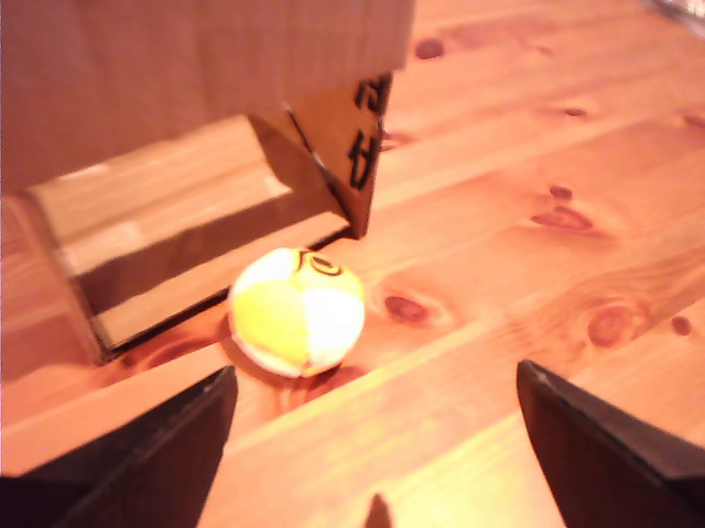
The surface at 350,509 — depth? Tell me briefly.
The camera is separated from the surface at 350,509 by 19.3 centimetres.
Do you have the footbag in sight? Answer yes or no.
Yes.
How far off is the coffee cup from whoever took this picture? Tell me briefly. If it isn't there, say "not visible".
not visible
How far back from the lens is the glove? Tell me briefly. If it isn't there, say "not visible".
not visible
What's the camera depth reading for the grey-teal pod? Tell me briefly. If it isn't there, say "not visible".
not visible
